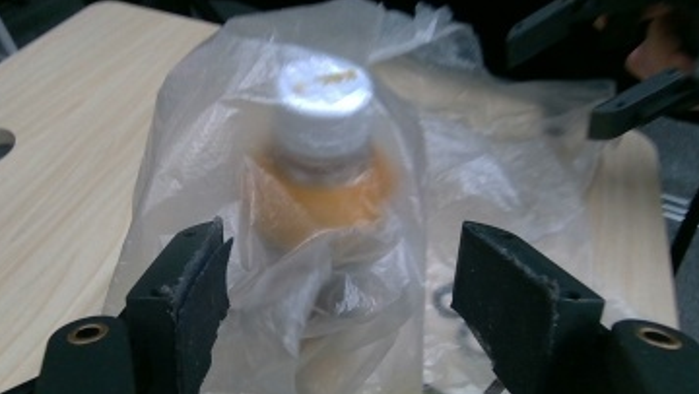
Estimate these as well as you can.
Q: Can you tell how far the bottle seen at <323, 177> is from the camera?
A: roughly 13.3 cm
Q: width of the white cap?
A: roughly 2.6 cm
